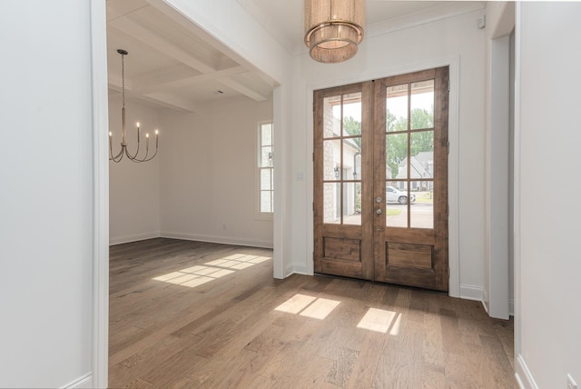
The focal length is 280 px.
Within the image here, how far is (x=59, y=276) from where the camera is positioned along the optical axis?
138 centimetres

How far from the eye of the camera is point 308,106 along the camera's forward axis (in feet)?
12.3

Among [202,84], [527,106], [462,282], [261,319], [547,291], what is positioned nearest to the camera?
[547,291]

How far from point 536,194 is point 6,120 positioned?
2.58 metres

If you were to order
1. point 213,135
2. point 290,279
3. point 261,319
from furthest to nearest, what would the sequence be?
1. point 213,135
2. point 290,279
3. point 261,319

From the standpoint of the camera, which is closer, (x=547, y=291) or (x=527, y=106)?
(x=547, y=291)

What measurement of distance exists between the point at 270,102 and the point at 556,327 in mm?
5315

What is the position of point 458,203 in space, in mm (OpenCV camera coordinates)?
(1801, 92, 2963)

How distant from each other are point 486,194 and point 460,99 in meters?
1.03

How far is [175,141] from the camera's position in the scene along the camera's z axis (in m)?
6.61

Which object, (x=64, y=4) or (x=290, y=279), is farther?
(x=290, y=279)

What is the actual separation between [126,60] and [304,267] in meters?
4.08

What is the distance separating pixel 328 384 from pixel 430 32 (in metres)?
3.56

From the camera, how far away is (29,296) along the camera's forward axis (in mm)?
1271

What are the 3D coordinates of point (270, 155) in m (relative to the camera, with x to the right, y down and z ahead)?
(-0.41, -0.80, 5.75)

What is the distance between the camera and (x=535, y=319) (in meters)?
1.50

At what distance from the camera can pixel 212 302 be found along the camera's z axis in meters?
2.90

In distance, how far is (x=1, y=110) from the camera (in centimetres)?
119

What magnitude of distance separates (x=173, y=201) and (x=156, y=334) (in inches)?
190

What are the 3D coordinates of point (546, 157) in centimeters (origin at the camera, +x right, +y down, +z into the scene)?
(127, -18, 138)

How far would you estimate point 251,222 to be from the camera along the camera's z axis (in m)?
5.81

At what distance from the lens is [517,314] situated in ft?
5.76

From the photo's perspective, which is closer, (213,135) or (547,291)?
(547,291)
